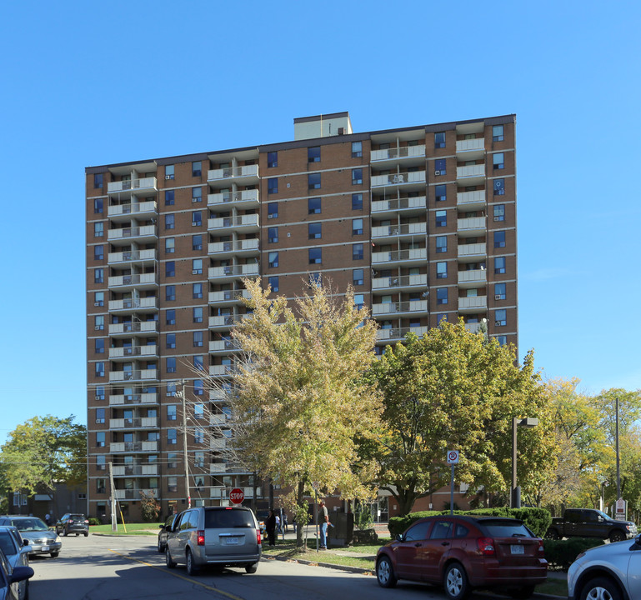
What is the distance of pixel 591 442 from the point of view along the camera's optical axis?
64688 mm

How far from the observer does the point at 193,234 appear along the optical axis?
79188 mm

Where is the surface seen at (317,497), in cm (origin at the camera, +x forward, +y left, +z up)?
(3034, 13, -778)

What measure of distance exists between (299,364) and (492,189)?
4674 centimetres

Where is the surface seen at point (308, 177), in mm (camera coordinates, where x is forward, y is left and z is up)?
(75750, 1144, 11974)

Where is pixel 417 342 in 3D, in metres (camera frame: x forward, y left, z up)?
(38.25, -4.79, -2.08)

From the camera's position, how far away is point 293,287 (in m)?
74.1

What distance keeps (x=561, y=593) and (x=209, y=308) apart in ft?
210

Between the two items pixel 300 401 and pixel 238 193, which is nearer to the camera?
pixel 300 401

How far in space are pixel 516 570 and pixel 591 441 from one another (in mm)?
53791

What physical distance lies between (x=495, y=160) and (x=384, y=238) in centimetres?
1250

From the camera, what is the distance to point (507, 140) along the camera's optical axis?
234 feet

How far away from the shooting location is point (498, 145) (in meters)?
71.5

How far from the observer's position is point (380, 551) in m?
18.0

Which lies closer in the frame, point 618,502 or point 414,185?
point 618,502

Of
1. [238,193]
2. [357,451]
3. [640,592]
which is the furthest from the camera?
[238,193]

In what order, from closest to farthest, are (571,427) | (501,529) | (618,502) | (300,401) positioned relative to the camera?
(501,529) → (300,401) → (618,502) → (571,427)

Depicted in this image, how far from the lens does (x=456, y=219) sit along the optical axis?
7069cm

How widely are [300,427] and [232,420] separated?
8.55 metres

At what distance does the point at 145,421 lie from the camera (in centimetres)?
7769

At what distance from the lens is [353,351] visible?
31.5m

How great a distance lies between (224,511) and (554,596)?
8882mm

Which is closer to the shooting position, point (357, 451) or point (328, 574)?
point (328, 574)
